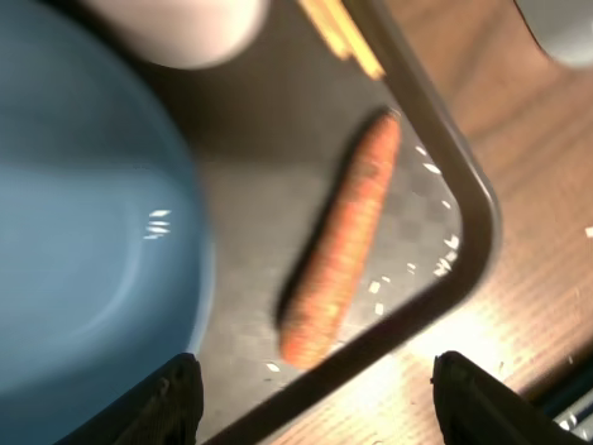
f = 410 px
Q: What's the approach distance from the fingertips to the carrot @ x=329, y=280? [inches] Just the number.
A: 4
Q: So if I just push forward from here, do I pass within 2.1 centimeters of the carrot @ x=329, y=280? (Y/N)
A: N
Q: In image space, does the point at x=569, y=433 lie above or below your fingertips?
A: below
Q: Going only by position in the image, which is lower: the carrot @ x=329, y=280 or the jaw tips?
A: the jaw tips
